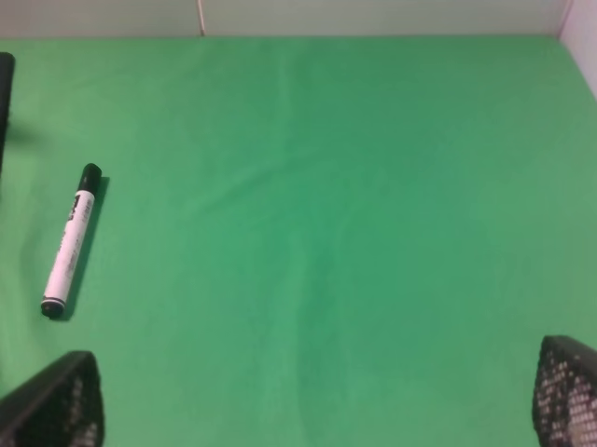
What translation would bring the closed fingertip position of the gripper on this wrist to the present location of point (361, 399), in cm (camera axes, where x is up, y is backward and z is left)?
(-8.1, -24.6, -3.7)

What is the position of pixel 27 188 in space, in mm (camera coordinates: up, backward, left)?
(34, -494, 234)

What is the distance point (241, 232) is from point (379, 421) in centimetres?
18.6

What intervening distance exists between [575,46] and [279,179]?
1.247 feet

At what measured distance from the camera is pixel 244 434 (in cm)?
35.1

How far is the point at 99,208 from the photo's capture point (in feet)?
1.571

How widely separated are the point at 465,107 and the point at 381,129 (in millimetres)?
94

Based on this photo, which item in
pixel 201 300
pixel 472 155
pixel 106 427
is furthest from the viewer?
pixel 472 155

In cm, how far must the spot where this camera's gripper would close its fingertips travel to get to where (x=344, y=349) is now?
27.6

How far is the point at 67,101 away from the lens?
0.576m

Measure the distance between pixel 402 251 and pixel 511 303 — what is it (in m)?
0.087

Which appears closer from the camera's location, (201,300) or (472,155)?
(201,300)

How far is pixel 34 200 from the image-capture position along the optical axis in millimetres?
484

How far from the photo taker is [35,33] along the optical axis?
64.9 centimetres

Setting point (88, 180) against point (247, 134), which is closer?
point (88, 180)

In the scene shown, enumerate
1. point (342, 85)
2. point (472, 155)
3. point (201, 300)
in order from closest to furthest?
point (201, 300)
point (472, 155)
point (342, 85)

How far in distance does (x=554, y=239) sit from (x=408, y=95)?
0.215m

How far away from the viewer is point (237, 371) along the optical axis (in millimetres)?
379

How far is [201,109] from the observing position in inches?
22.37

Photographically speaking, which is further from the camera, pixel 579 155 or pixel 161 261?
pixel 579 155

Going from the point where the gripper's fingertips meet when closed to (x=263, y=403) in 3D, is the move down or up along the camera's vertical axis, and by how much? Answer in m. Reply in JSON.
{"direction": "down", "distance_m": 0.083}

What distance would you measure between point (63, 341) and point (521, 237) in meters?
0.356

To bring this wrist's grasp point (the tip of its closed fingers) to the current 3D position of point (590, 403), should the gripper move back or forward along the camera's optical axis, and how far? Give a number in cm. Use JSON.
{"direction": "back", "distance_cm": 2.0}

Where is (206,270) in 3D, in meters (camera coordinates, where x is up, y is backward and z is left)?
(-0.034, -0.435, 0.069)

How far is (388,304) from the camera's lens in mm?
413

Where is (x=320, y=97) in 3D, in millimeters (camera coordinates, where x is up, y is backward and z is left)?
(134, -582, -25)

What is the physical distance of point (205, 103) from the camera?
57.5 centimetres
